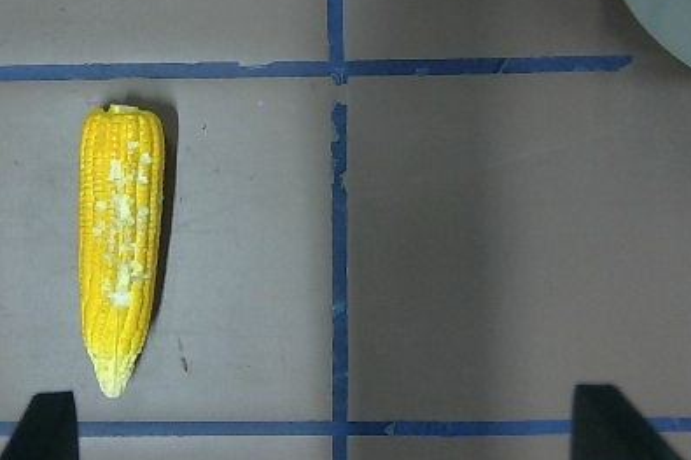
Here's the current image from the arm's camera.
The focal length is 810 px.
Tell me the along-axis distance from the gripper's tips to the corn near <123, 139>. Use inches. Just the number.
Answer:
12.8
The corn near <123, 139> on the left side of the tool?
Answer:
Yes.
